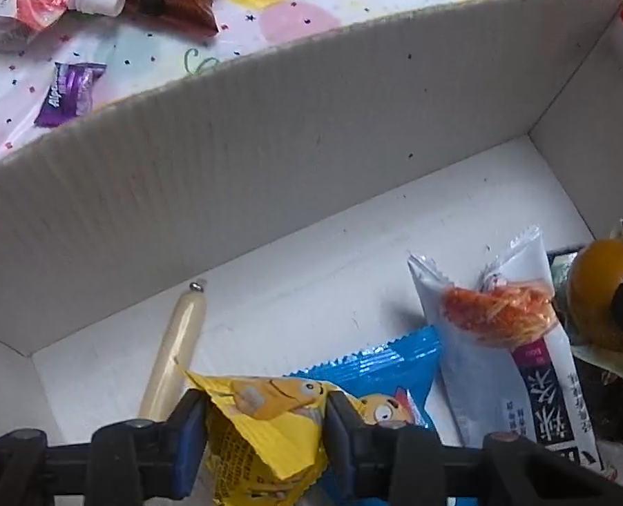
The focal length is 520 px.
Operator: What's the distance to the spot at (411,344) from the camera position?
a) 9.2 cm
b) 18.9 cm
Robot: b
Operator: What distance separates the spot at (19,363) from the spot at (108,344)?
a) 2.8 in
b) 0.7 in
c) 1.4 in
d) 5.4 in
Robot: c
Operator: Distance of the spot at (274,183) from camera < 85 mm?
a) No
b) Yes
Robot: a
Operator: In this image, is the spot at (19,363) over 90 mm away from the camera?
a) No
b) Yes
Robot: b
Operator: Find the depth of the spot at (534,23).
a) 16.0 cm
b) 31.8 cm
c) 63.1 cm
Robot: a
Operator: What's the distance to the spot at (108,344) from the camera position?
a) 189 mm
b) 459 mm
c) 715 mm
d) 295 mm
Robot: a
